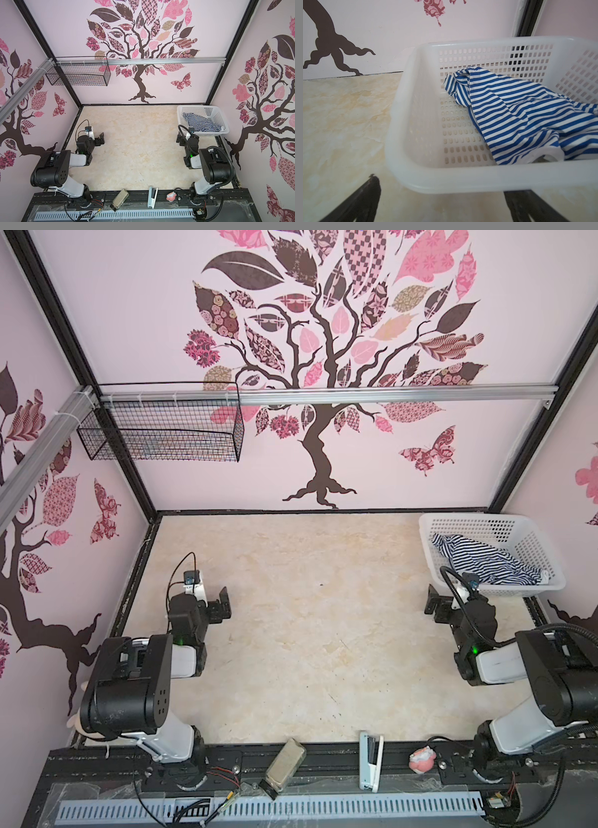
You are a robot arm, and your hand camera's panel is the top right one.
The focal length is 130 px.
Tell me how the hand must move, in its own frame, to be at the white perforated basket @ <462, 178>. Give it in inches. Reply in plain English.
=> To get to the white perforated basket @ <462, 178>: 0.5 inches to the right, 0.7 inches up and 0.4 inches back.
